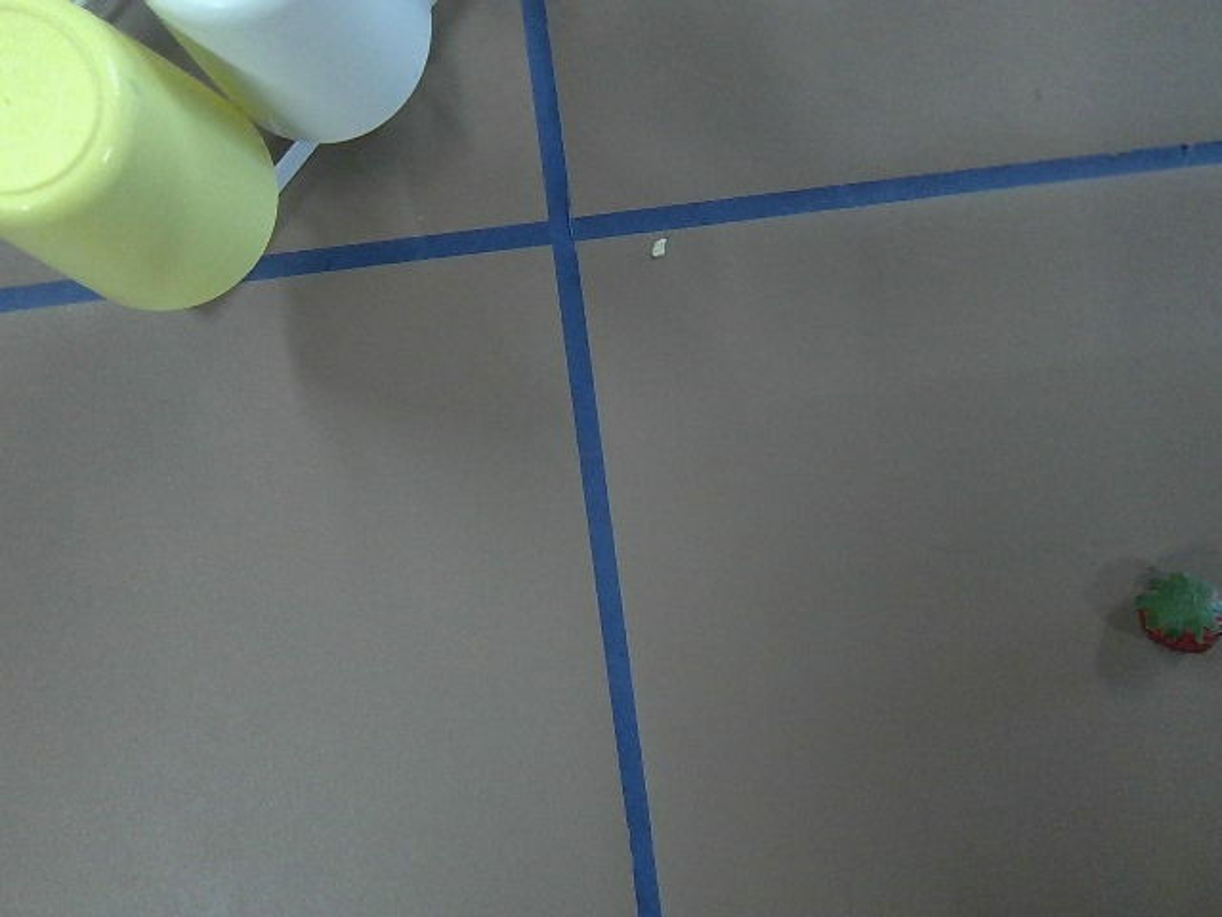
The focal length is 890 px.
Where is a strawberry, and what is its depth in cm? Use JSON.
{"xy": [1177, 606], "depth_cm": 35.2}
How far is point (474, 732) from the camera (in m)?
0.37
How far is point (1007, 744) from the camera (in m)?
0.38
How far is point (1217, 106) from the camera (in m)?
0.37
